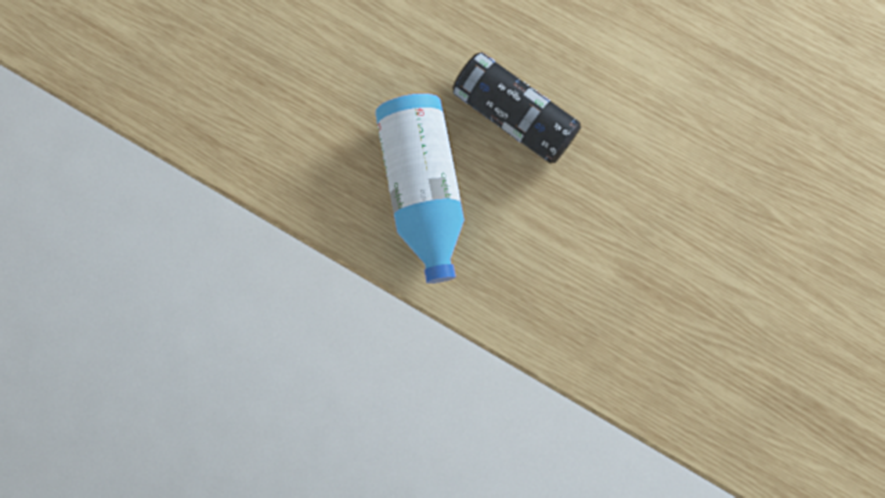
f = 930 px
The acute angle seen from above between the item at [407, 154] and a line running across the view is 79 degrees.
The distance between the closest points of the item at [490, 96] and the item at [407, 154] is 1.9 centimeters.
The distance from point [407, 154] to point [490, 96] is 10.9 centimeters.
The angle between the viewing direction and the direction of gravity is 11 degrees.
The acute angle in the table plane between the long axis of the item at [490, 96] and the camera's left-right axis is 37 degrees.
